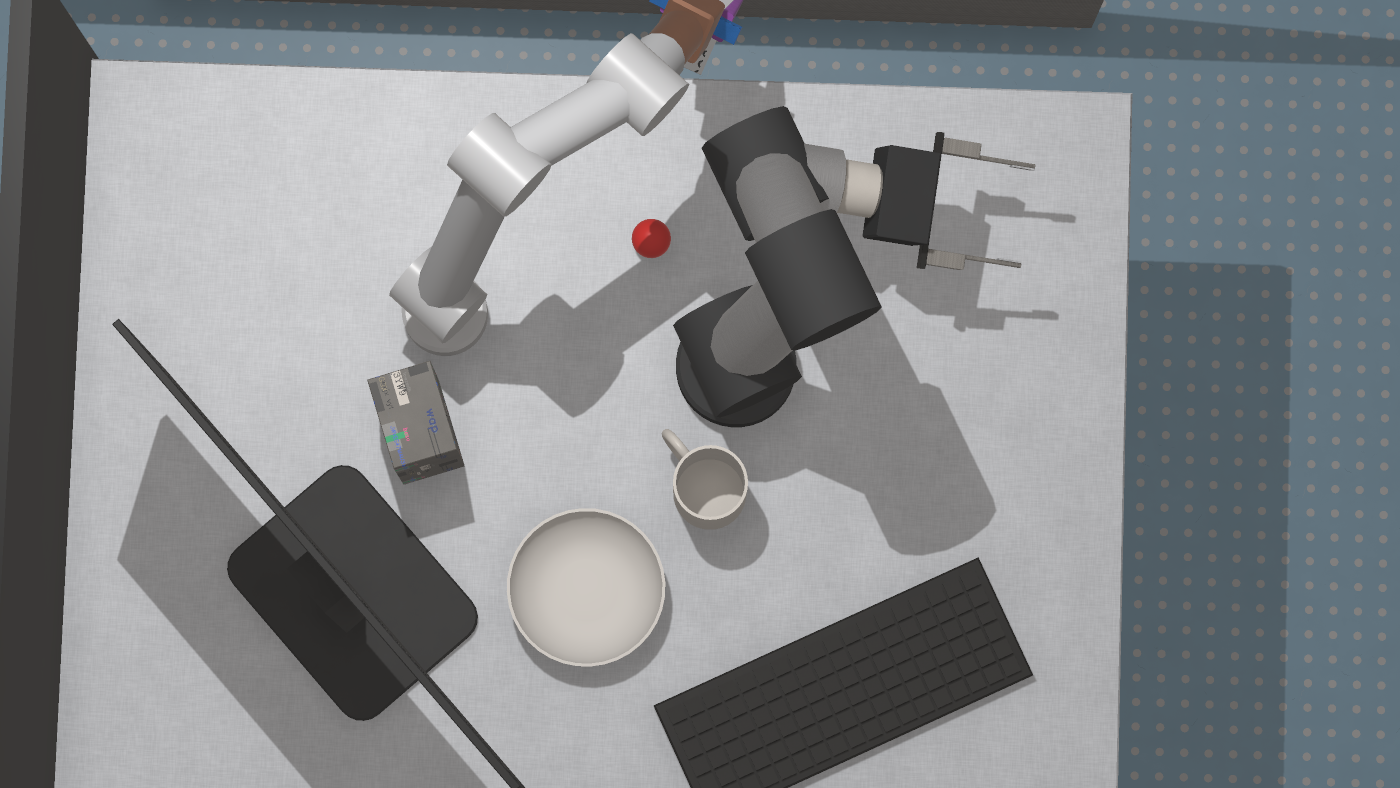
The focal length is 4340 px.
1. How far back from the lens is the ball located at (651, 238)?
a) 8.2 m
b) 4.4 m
b)
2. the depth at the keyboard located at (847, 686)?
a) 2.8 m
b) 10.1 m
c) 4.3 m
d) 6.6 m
c)
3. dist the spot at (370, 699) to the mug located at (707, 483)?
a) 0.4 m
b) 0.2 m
a)
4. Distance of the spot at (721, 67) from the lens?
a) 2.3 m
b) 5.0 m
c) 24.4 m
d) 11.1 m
b)
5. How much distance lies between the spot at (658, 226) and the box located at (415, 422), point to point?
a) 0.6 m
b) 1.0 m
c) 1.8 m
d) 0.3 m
d)
